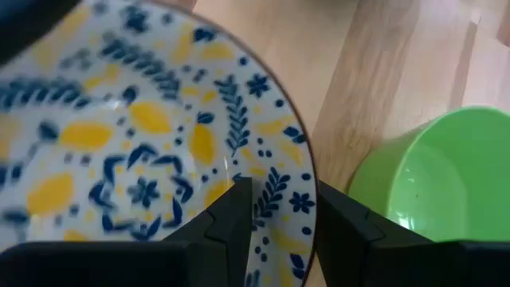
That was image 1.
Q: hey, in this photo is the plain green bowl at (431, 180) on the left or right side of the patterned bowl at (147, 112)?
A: right
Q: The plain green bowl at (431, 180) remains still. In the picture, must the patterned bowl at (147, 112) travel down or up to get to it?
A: down
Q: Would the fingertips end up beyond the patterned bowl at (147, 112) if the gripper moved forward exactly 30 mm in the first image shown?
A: yes
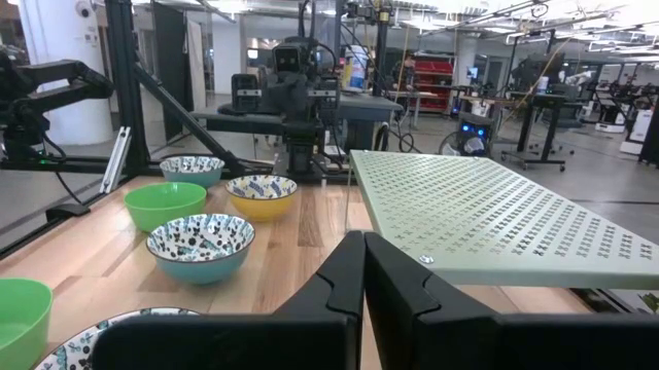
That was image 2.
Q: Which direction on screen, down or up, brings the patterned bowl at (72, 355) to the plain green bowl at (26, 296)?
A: up
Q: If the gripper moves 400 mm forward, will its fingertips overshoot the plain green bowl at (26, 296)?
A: yes
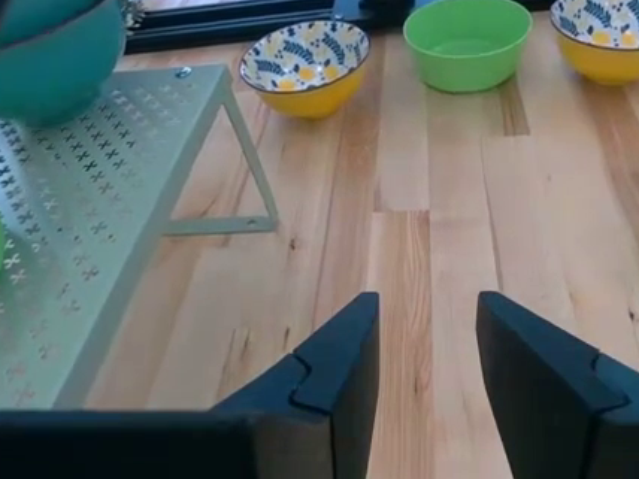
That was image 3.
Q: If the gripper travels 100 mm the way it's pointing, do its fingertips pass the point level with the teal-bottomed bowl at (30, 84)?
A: no
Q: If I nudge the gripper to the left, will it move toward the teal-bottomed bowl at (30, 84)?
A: yes
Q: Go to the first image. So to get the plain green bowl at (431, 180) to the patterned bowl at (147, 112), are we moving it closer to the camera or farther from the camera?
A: closer
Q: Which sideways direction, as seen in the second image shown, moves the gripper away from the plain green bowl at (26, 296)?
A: right
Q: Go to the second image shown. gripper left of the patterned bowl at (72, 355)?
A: no
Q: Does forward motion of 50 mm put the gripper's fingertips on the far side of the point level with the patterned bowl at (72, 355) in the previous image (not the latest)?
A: no
